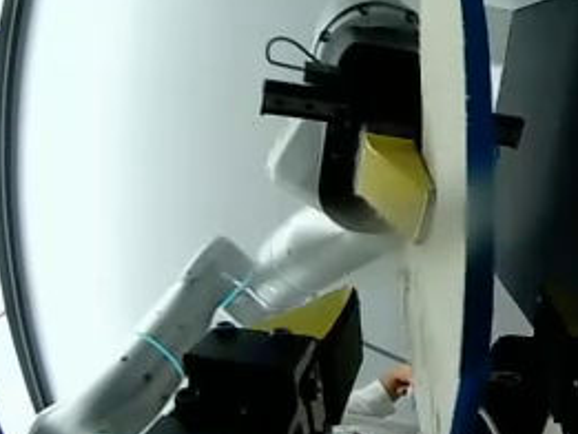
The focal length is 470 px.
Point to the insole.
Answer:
[452, 242]

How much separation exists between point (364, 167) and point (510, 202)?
1.454ft

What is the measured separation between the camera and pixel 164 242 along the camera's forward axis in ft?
5.483

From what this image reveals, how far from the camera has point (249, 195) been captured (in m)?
1.544

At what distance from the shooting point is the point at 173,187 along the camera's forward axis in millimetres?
1600

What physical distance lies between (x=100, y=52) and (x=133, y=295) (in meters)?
0.895

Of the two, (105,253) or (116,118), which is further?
(105,253)

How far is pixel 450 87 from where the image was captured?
9.4 centimetres

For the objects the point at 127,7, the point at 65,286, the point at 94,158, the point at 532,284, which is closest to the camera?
the point at 532,284

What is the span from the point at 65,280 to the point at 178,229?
0.667 m

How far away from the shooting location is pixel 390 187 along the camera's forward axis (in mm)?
154

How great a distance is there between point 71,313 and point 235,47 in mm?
1347

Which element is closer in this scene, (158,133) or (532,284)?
(532,284)

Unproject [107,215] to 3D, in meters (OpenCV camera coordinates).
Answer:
(-0.706, 0.024, 1.702)

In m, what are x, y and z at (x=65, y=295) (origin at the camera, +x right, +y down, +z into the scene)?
(-1.007, 0.374, 1.872)

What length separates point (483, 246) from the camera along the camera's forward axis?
0.083m

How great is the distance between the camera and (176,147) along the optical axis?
5.106ft

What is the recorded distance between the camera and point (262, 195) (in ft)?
5.032
